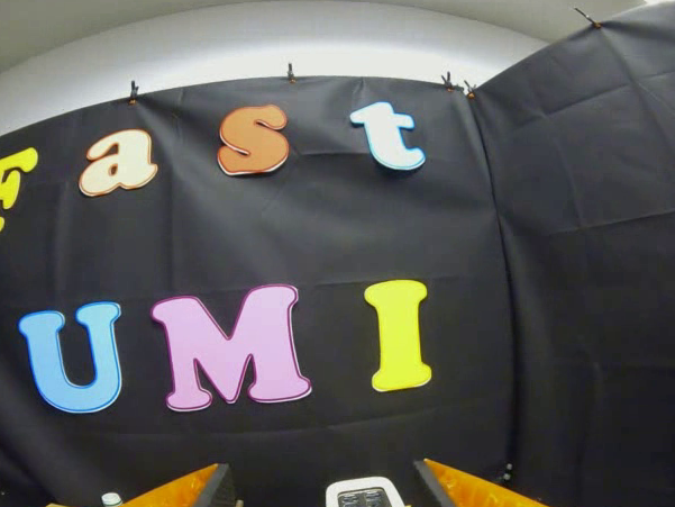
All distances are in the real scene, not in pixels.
<question>Can you estimate how far the spot at column 389, row 463 is from the spot at column 180, row 352?</question>
<answer>distance from the spot at column 180, row 352 to the spot at column 389, row 463 is roughly 64.7cm</answer>
<question>Tell me the distance from the camera to the spot at column 89, row 156.</question>
<answer>The distance from the camera to the spot at column 89, row 156 is 92.4cm.</answer>
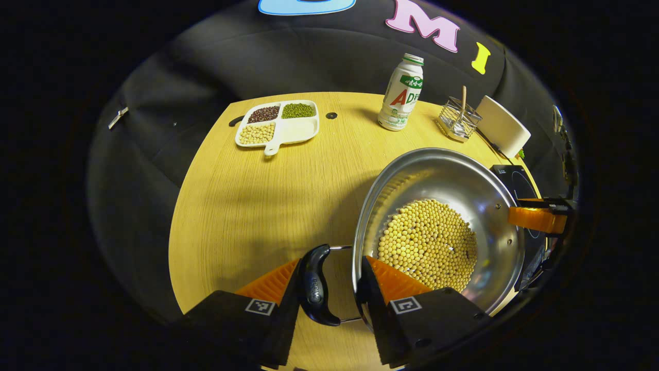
<question>Can you estimate how far the wooden table at pixel column 257, row 205 is from the steel pot at pixel column 453, row 174?</question>
<answer>distance from the steel pot at pixel column 453, row 174 to the wooden table at pixel column 257, row 205 is roughly 28.7cm</answer>
<question>Tell me the distance from the camera to the steel pot at pixel column 453, row 174.</question>
<answer>The distance from the camera to the steel pot at pixel column 453, row 174 is 19.2cm.</answer>
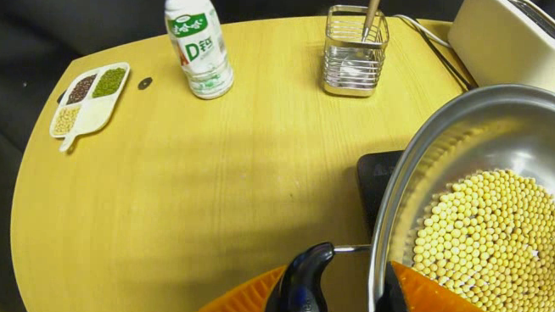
<question>Can you estimate how far the milk bottle at pixel column 199, row 36 is from the wooden table at pixel column 174, row 200?</question>
<answer>distance from the wooden table at pixel column 174, row 200 to the milk bottle at pixel column 199, row 36 is roughly 21.9cm</answer>
<question>Tell me the distance from the camera to the steel pot at pixel column 554, row 134.</question>
<answer>The distance from the camera to the steel pot at pixel column 554, row 134 is 14.5cm.</answer>
